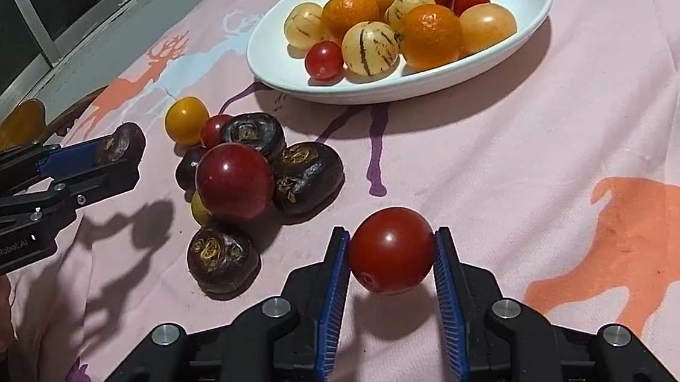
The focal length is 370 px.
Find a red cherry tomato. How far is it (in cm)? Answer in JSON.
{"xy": [391, 249], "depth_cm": 10.7}
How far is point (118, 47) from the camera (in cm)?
107.0
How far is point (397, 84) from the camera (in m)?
0.200
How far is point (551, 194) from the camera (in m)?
0.163
